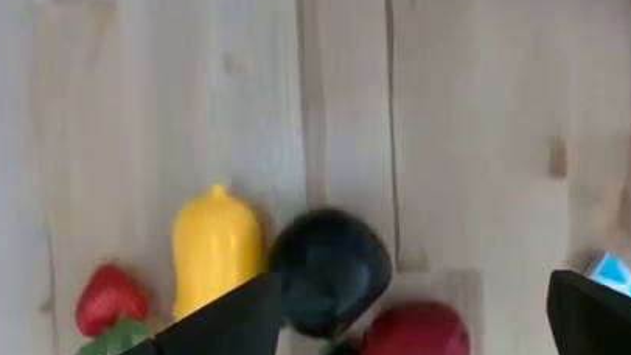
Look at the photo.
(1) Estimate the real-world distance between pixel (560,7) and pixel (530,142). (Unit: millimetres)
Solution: 67 mm.
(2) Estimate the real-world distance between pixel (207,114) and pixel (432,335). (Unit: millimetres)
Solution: 151 mm.
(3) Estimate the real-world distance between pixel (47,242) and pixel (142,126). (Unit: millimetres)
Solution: 76 mm.
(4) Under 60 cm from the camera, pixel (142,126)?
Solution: Yes.
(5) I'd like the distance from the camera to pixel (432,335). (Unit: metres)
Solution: 0.209 m.
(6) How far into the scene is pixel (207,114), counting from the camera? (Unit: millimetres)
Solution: 261 mm.
